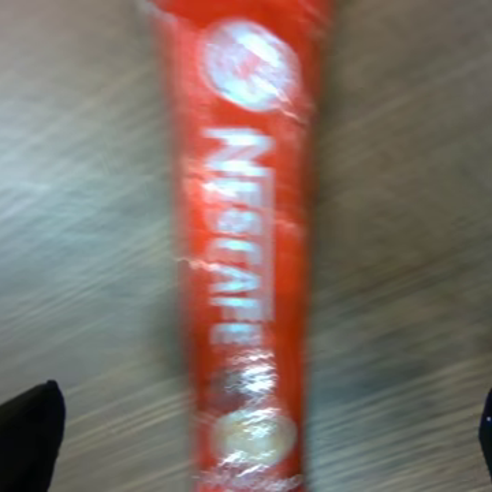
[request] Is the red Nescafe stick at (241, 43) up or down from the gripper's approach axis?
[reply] up
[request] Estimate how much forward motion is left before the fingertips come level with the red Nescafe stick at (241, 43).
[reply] 2.9 cm
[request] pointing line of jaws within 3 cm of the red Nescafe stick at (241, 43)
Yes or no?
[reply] no
